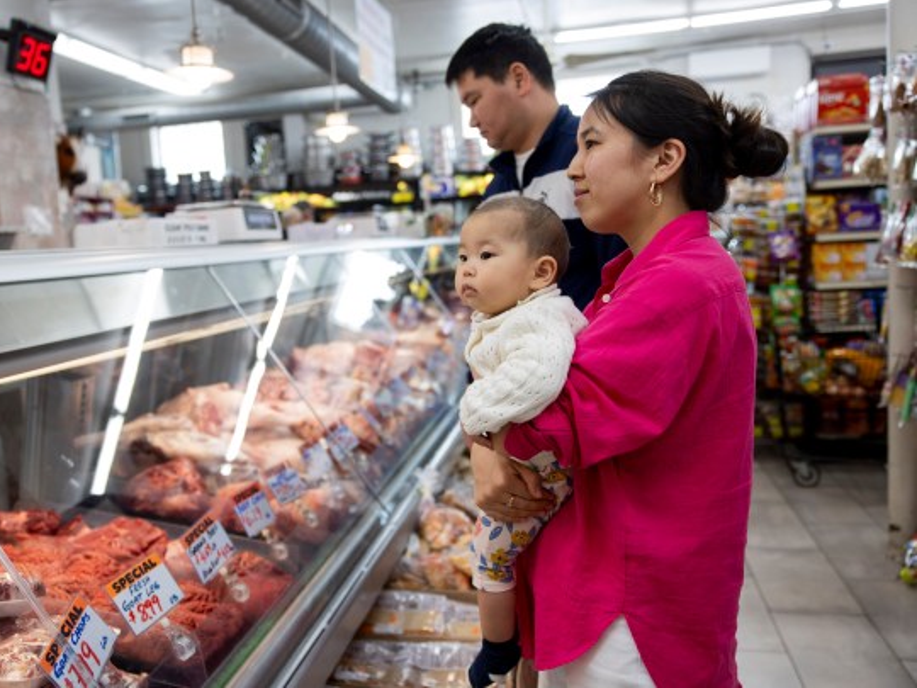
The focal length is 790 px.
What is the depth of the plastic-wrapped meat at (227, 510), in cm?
223.2
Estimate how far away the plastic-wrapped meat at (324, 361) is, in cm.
360.9
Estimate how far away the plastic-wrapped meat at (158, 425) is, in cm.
259.4
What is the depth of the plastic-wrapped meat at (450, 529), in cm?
304.9
